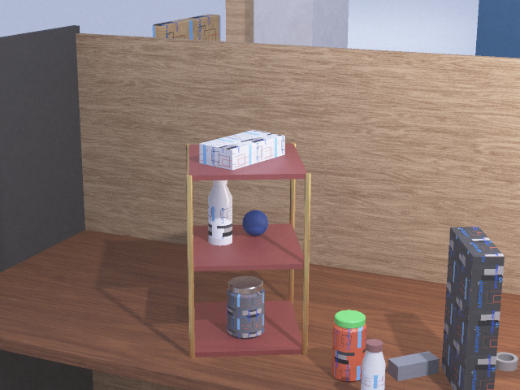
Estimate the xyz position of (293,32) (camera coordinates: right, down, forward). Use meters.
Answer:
(0.148, -0.709, 4.155)

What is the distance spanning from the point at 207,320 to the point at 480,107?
0.794 meters

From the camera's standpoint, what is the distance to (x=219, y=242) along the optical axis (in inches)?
78.87

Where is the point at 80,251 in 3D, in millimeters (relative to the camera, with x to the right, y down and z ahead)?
(-485, 152, 2559)

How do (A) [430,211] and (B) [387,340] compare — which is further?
(A) [430,211]

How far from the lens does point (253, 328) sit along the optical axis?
1988mm

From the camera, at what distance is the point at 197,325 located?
2.065 meters

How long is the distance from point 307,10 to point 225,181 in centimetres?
227.2

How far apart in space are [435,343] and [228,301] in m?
0.445

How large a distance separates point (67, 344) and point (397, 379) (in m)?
0.689

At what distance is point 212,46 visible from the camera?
2.430 m

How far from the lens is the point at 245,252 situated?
6.448ft

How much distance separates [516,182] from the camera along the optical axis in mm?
2204

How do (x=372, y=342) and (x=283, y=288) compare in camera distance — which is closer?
(x=372, y=342)

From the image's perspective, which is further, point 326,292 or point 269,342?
point 326,292

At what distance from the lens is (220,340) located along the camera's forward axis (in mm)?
1993

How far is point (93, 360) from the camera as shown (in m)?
1.939
